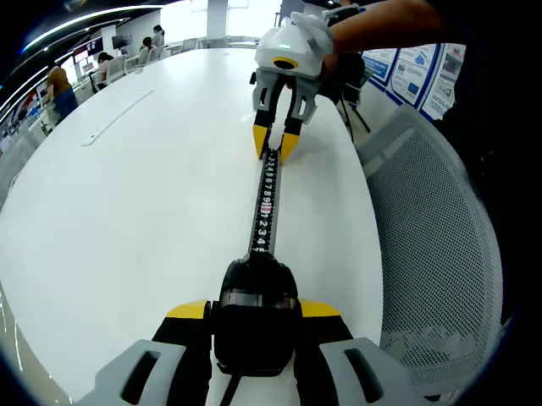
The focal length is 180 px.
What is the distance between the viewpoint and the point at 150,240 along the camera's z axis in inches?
6.73

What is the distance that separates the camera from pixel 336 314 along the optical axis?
8.4cm

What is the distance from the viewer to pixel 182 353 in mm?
52

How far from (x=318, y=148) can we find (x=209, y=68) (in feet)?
2.238

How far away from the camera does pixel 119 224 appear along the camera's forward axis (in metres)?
0.174

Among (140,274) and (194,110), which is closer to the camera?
(140,274)

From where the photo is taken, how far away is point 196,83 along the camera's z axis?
1.438 ft

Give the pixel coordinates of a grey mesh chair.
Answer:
(431, 238)

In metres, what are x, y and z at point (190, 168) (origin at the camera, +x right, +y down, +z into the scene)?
(-0.098, -0.063, 0.232)

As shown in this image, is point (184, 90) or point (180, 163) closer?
point (180, 163)

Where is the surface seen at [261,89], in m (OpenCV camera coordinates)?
(-0.001, -0.169, 0.202)

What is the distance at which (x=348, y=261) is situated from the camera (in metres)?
0.187

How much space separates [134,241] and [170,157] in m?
0.138

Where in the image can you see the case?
[253, 318]

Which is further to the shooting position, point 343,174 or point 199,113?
point 199,113

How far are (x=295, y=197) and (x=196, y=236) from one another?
0.425 ft

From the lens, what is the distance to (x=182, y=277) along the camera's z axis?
0.157 meters

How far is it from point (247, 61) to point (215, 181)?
91.5cm

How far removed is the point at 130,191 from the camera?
0.657ft
